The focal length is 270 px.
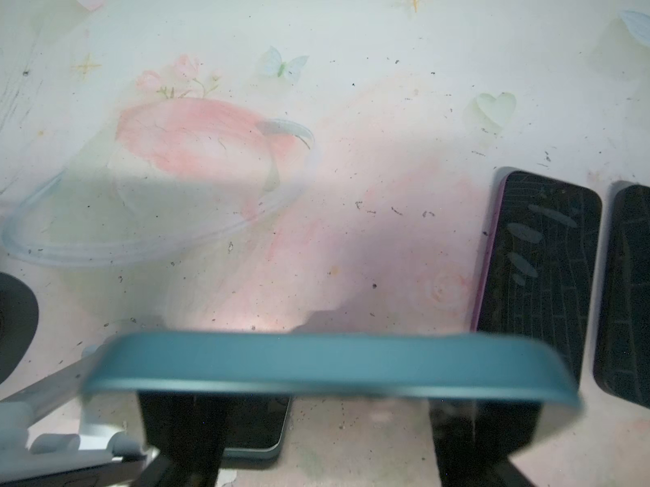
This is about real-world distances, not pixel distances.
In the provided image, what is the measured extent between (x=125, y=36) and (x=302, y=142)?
21.8 centimetres

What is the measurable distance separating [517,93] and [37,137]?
43.7 cm

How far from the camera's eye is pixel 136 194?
23.6cm

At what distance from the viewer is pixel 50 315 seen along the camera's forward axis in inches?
8.31

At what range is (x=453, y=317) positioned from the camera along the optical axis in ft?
0.660

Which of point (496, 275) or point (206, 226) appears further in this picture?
point (206, 226)

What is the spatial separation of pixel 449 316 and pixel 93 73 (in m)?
0.385

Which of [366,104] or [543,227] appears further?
[366,104]

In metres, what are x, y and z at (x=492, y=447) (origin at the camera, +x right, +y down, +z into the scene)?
(0.037, 0.043, 0.060)

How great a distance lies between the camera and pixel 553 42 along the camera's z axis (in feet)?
0.862

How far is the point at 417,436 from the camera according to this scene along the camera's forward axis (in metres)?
0.180

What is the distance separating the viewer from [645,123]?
0.237 metres

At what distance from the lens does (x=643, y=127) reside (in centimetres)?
23.6

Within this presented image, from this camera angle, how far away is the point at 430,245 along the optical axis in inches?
8.49

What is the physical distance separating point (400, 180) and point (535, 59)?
0.171 meters

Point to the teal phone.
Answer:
(328, 362)

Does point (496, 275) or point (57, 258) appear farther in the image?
point (57, 258)

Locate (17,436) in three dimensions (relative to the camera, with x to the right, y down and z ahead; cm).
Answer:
(-12.2, 7.1, 10.5)
